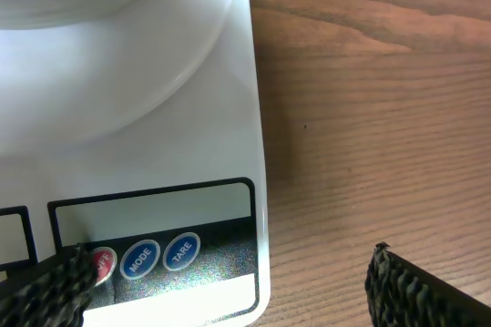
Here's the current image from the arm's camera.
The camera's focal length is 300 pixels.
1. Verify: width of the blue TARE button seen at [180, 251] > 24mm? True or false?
False
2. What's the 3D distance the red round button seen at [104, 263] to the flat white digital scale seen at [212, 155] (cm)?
5.1cm
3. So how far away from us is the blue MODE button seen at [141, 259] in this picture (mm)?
101mm
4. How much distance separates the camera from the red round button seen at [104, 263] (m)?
0.097m
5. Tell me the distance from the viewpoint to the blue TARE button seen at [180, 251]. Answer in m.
0.105m
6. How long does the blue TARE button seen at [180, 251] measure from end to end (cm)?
1.6cm
